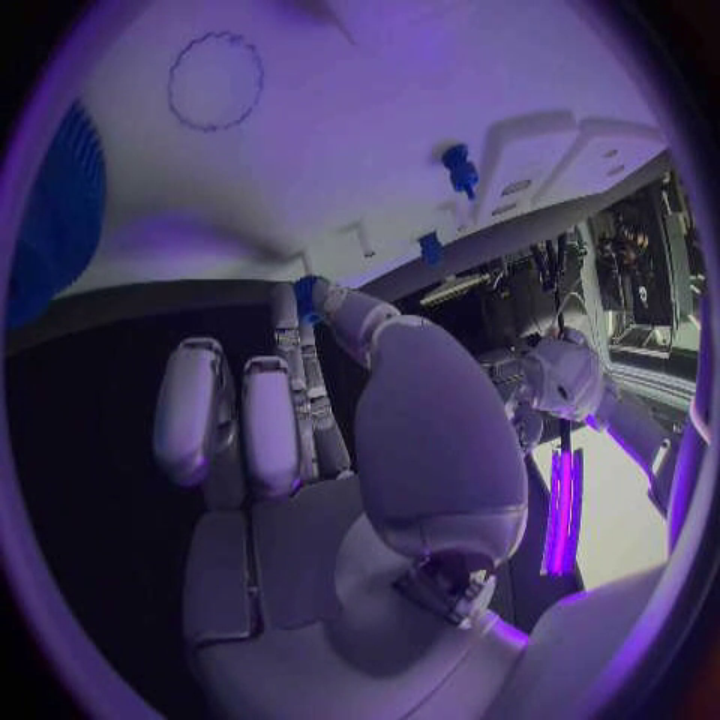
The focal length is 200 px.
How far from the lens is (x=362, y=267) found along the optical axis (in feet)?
0.715

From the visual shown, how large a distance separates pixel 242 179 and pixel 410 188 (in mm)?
94

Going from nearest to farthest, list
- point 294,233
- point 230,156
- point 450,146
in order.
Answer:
1. point 230,156
2. point 450,146
3. point 294,233

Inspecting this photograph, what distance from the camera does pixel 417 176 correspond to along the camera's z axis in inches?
3.66

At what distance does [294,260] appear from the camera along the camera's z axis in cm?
14.1

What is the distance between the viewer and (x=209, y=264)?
0.308ft

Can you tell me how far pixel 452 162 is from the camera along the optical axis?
7.9cm

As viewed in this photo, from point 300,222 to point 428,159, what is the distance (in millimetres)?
75

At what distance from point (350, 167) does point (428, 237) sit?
0.134 meters

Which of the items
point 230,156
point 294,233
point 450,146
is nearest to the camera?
point 230,156

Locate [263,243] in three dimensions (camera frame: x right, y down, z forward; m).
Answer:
(-0.053, -0.055, 0.104)

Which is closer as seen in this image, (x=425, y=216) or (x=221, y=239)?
(x=221, y=239)

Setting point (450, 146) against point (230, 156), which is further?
point (450, 146)

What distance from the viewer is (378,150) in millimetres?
70

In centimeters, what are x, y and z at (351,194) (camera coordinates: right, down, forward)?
(-0.1, -7.2, 9.5)

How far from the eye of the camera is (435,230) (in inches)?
7.01

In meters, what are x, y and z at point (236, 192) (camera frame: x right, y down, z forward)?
(-0.048, -0.054, 0.063)

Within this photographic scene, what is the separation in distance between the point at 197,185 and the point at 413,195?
119 mm

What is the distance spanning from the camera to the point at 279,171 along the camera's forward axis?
6.4cm

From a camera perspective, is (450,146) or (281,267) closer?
(450,146)

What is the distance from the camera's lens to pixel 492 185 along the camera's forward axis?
0.318 ft

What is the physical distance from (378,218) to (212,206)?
10.5 cm

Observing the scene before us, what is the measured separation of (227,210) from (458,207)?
0.169 meters
